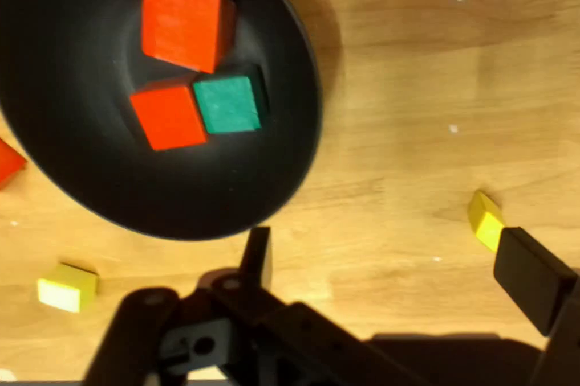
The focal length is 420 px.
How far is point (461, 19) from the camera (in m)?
0.23
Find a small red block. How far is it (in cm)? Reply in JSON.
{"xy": [165, 107], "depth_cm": 24.4}
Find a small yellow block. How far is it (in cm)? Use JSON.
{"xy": [67, 286], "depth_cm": 34.6}
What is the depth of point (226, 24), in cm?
22.6
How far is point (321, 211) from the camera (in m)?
0.31
